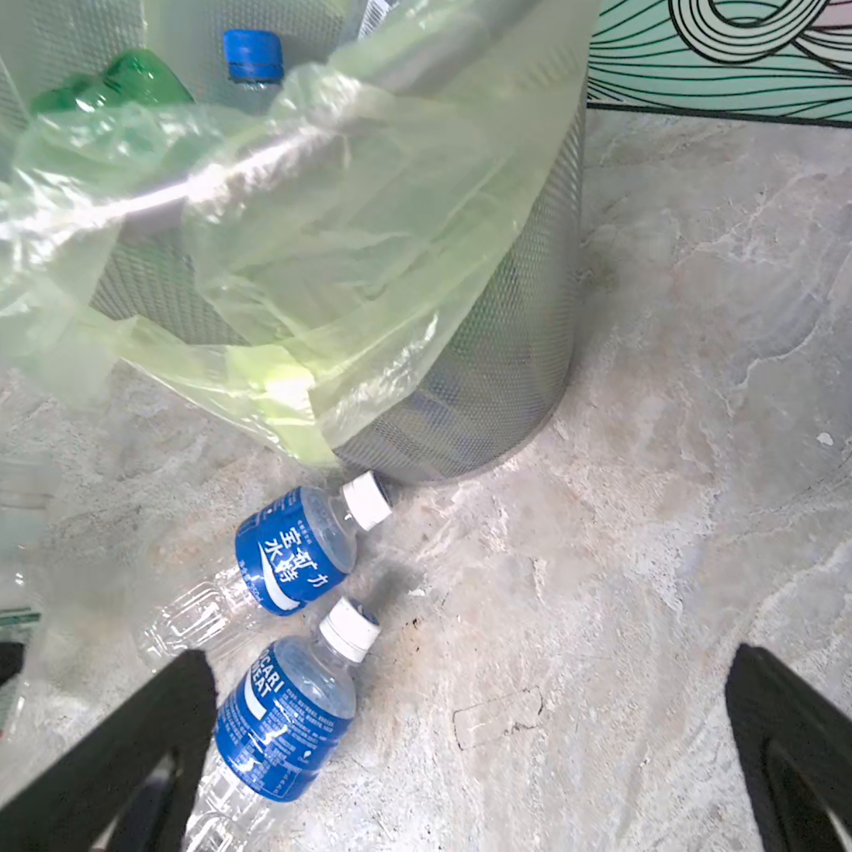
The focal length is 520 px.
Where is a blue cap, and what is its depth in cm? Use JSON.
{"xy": [253, 48], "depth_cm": 28.6}
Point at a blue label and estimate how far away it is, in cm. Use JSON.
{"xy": [278, 737], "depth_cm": 26.8}
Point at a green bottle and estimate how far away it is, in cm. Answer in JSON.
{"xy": [139, 77], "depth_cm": 22.7}
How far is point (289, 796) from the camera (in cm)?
27.4
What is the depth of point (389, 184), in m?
0.122
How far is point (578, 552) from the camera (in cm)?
33.0
